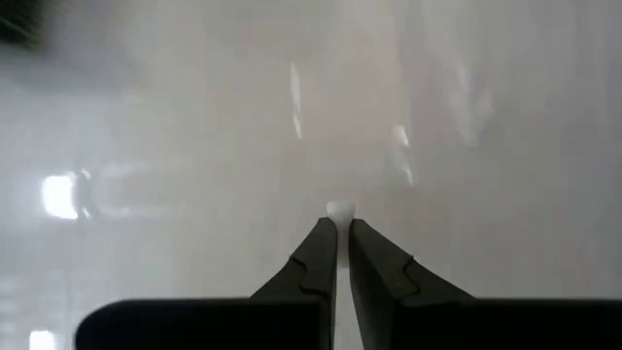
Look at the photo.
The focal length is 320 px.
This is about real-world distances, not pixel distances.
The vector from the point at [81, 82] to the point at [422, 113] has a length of 8.8 inches.
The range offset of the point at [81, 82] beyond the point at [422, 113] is 1.9 inches.
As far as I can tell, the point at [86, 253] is 8.0 inches from the camera.
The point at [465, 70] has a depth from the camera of 6.4 inches.
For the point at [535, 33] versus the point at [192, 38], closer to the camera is the point at [535, 33].
